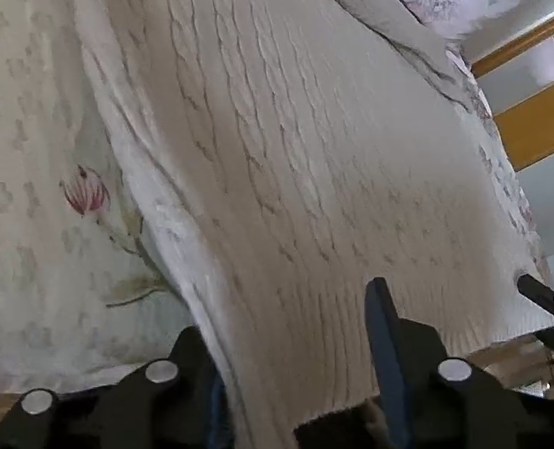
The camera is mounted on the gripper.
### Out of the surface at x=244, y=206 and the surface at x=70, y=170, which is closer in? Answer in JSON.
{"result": "surface at x=70, y=170"}

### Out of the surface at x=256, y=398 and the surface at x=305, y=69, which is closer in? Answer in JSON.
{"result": "surface at x=256, y=398"}

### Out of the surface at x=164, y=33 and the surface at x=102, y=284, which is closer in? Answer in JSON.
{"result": "surface at x=102, y=284"}

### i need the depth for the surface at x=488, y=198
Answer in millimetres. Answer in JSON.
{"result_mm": 418}

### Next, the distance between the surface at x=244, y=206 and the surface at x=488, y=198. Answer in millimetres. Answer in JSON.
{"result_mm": 366}

